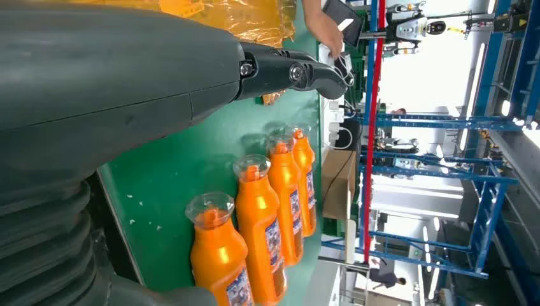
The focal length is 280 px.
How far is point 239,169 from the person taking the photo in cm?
43.1

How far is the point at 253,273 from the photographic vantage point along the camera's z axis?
459mm

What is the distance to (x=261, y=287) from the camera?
0.464 metres

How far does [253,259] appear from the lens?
1.482 feet

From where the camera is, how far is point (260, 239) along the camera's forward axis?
17.71 inches

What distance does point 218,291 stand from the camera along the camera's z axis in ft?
1.150
